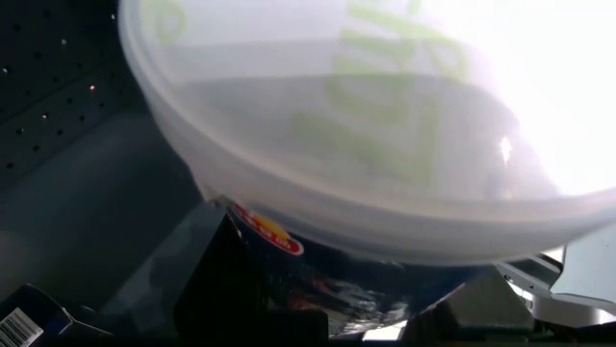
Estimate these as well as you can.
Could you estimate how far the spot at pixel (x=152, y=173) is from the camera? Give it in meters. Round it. approx. 0.31 m
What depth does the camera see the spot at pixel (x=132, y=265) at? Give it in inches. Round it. approx. 10 in
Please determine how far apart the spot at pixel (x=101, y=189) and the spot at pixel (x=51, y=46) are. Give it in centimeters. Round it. approx. 13 cm
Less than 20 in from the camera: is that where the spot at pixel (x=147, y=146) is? yes
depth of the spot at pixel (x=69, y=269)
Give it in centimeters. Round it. approx. 25 cm
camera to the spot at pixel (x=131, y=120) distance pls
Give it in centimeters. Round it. approx. 35 cm
